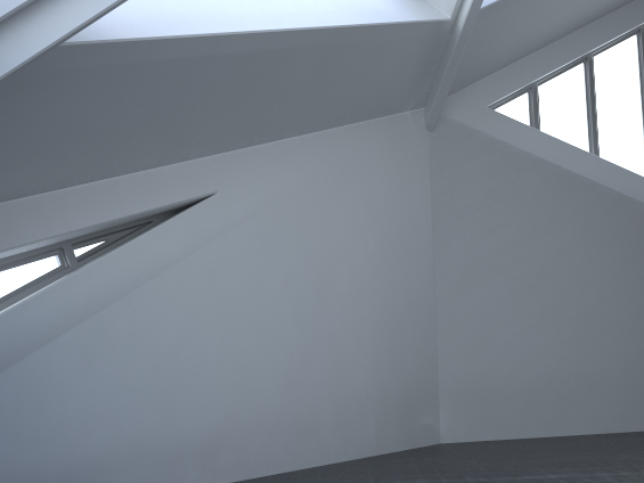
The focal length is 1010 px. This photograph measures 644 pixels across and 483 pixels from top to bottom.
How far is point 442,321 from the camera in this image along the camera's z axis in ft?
58.6

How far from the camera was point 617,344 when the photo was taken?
1869 centimetres

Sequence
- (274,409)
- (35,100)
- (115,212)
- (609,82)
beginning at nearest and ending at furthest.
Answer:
(35,100) < (115,212) < (274,409) < (609,82)

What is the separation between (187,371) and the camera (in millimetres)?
12215

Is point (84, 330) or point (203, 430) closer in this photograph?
point (84, 330)

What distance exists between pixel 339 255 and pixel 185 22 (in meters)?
5.09

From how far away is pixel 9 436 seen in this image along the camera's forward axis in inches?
394

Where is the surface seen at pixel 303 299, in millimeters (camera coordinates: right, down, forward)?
(-251, 813, 14405)

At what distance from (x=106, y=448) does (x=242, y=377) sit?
2455mm

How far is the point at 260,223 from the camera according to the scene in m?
13.7

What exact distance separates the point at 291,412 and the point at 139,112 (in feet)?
15.8

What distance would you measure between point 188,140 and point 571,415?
948 cm

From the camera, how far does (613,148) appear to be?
19.9 meters

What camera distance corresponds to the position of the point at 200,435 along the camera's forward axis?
40.4 feet

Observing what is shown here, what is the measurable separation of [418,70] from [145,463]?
8331 millimetres

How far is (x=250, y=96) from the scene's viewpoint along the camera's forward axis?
1303 cm

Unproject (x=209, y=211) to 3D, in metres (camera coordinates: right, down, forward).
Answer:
(-1.42, -0.38, 12.94)

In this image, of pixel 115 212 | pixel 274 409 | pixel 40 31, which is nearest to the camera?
pixel 40 31

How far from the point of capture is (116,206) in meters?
11.8

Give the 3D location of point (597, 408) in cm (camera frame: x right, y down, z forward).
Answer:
(509, 309, 1842)

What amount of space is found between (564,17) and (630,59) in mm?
2428

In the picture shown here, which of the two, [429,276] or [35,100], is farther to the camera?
[429,276]

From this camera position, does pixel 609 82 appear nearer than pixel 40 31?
No
